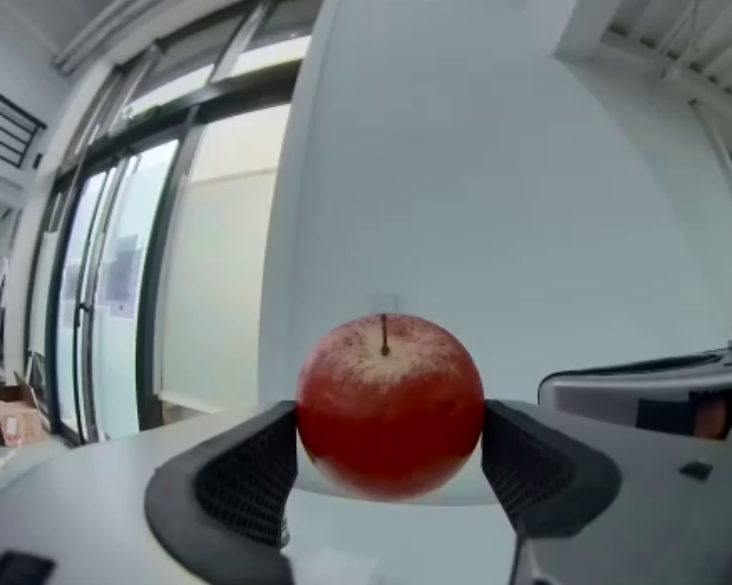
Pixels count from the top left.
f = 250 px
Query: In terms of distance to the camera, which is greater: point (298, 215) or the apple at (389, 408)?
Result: point (298, 215)
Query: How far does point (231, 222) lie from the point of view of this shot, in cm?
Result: approximately 119.8 cm
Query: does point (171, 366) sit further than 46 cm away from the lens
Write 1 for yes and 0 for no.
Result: 1
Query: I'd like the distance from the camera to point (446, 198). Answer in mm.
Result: approximately 704 mm
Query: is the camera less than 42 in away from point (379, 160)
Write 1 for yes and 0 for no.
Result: 1
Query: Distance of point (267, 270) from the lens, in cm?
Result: approximately 73.5 cm
